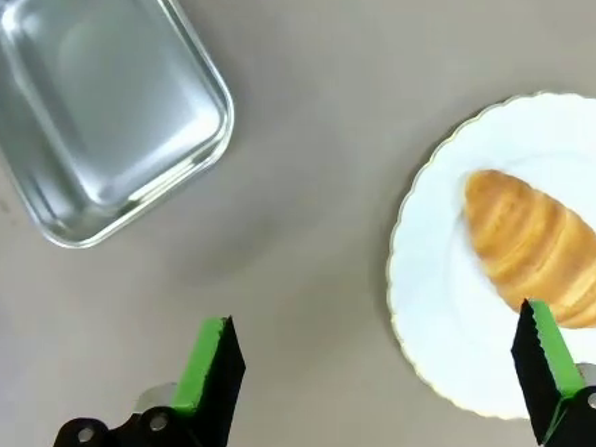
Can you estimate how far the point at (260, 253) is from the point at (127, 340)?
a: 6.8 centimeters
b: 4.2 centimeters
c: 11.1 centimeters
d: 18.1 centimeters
c
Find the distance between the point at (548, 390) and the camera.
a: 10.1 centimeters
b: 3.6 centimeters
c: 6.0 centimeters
a
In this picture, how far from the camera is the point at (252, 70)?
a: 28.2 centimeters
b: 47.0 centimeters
a
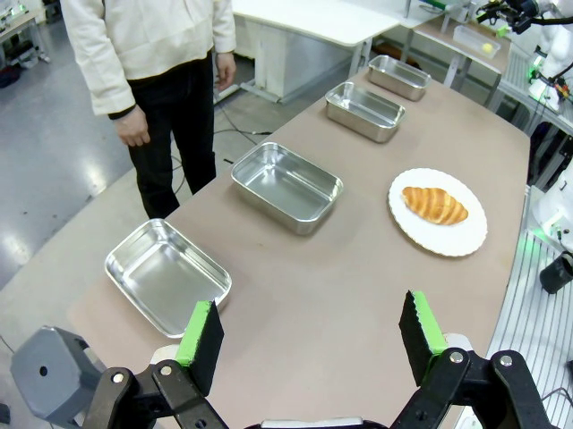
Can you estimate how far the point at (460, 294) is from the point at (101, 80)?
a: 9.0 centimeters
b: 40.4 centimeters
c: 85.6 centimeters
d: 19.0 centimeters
c
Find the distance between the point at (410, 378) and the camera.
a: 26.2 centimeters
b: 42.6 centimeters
b
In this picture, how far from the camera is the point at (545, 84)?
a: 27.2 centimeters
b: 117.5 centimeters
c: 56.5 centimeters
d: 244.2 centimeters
b
